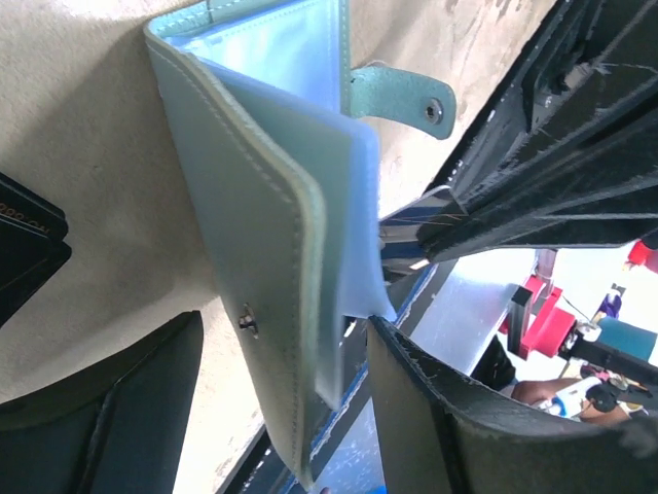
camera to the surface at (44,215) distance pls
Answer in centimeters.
10.4 cm
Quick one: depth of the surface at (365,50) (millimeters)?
182 mm
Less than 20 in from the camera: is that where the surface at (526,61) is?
Yes
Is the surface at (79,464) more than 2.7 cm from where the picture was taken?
Yes
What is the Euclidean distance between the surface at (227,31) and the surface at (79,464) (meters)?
0.106 m
